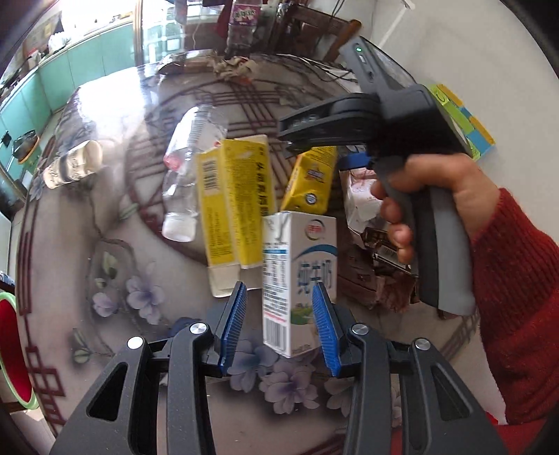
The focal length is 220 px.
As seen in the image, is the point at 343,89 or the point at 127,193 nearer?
the point at 127,193

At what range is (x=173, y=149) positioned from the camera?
0.650 ft

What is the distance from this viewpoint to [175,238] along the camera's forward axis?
0.621ft

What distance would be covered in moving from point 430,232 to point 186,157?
0.22 metres

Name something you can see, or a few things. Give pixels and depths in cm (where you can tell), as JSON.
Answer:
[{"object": "red bin", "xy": [11, 354]}, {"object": "flowered table", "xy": [122, 280], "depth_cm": 17.3}, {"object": "flat yellow box", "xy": [231, 203], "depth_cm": 16.8}, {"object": "crushed paper cup", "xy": [73, 165]}, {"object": "white milk carton", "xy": [300, 280], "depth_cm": 15.1}]

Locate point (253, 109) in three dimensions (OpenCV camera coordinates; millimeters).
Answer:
(-46, -221, 329)

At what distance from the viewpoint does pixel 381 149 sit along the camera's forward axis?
121 millimetres

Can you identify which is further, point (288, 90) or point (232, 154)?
point (288, 90)

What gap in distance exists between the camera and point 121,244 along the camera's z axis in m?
0.19

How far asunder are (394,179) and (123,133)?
0.37 metres

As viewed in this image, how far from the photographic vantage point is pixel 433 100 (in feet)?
0.24

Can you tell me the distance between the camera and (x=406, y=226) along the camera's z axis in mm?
118

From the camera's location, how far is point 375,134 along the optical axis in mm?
109

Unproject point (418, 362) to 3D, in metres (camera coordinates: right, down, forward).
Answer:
(0.049, 0.044, 0.054)

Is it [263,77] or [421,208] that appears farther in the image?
[263,77]

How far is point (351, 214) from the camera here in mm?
201

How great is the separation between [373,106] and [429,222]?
0.07 meters

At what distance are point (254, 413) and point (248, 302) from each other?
4.57 inches
